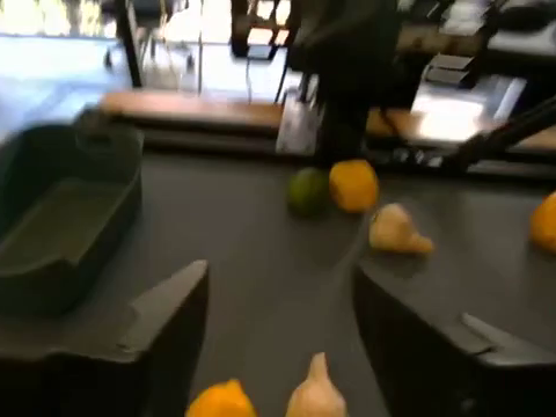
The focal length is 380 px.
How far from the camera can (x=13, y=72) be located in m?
2.374

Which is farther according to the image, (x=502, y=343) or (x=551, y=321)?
(x=551, y=321)

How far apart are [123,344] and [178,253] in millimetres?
317

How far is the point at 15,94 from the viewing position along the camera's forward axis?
7.075ft

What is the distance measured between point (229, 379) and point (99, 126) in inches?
11.47

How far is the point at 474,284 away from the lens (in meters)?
0.363

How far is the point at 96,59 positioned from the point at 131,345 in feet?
9.819

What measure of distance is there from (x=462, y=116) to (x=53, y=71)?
2.678 metres

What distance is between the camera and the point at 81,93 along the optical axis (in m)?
2.200

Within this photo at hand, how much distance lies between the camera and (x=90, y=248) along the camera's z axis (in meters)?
0.305

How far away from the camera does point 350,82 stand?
0.851 ft

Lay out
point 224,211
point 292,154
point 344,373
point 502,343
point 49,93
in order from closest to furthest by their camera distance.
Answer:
point 502,343, point 344,373, point 224,211, point 292,154, point 49,93

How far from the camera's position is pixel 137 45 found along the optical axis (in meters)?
1.858

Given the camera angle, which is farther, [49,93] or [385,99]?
[49,93]

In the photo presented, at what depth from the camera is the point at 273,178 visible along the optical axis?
462mm

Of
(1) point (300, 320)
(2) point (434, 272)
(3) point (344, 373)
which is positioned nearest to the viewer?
(3) point (344, 373)

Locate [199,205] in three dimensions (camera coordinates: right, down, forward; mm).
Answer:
(-89, -3, 420)

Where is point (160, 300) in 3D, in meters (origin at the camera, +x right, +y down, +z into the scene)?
(-0.025, 0.020, 0.078)

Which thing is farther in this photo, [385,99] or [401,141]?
[401,141]

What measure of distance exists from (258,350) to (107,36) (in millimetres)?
3050

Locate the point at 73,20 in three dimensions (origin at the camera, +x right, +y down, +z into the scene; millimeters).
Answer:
(-1505, -1386, 2641)

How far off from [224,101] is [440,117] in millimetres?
325

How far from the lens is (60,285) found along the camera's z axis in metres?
0.283
